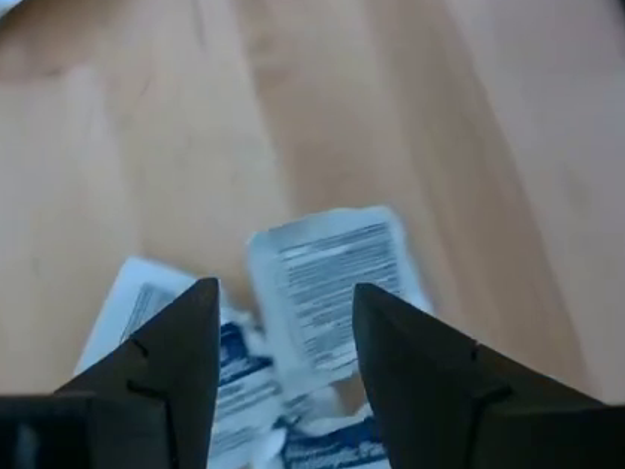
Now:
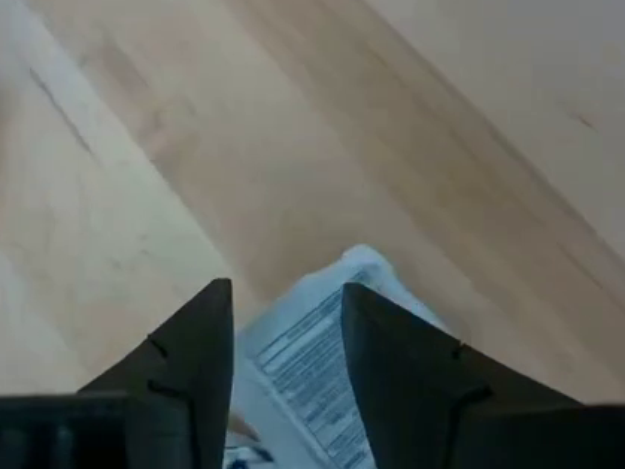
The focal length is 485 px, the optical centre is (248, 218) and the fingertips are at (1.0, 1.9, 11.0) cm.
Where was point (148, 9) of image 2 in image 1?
out of view
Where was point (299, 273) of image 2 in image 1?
[331, 205]
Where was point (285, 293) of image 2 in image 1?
[317, 213]
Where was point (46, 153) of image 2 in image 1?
[168, 27]
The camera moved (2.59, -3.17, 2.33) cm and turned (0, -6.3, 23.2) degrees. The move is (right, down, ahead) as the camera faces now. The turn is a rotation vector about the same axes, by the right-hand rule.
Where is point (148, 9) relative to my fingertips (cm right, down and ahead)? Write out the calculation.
Match in image 1: out of view, so can't triangulate
Estimated depth: about 14.4 cm
Right of the camera = (x - centre x) * depth / focal length = (148 - 248) * 14.4 / 485 = -3.0 cm
Down from the camera = (y - centre y) * depth / focal length = (9 - 218) * 14.4 / 485 = -6.2 cm
Offset = (right, down, depth) - fingertips = (-3.0, -6.2, 14.4) - (1.0, 1.9, 11.0) = (-4.0, -8.1, 3.4) cm
Between the fingers? no
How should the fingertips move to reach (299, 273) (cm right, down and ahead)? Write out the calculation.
Match in image 1: (331, 205)
Lens distortion: small
Without the rotation = (331, 205) rotated by (0, 6.3, -23.2) degrees = (373, 161)
Shift in y = 161 - 273 = -112 px
Pixels from centre = 161 - 218 = -57 px
Depth = (focal length * move down - pixels from centre * move ahead) / shift = (485 * (-3.17) - (-57) * 2.33) / (-112) = (-1537.45 - (-132.81)) / (-112) = -1404.64 / (-112) = 12.5 cm
Right of the camera = (x - centre x) * depth / focal length = (299 - 248) * 12.5 / 485 = 1.3 cm
Down from the camera = (y - centre y) * depth / focal length = (273 - 218) * 12.5 / 485 = 1.4 cm
Offset = (right, down, depth) - fingertips = (1.3, 1.4, 12.5) - (1.0, 1.9, 11.0) = (0.3, -0.5, 1.5) cm
Between the fingers? no
